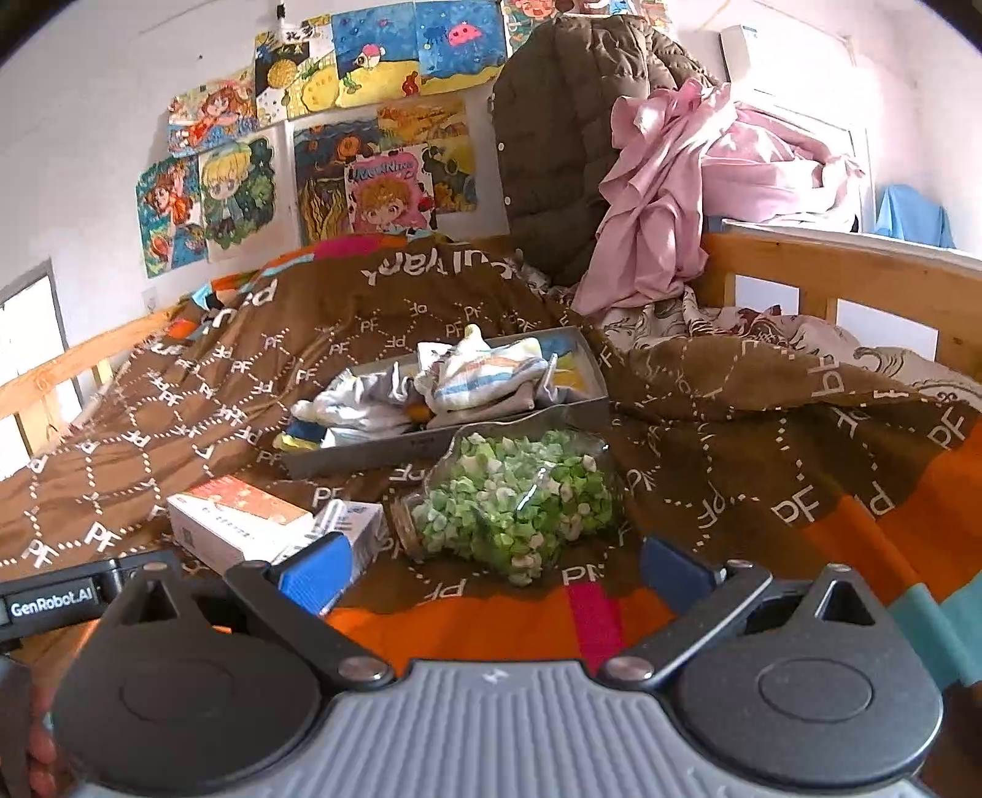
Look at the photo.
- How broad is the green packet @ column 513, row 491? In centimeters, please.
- ~16.0 cm.
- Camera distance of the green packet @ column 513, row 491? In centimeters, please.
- ~31.3 cm.
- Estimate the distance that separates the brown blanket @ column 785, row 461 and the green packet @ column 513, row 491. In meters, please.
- ~0.187 m.
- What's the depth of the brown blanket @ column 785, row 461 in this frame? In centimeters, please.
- ~25.0 cm.
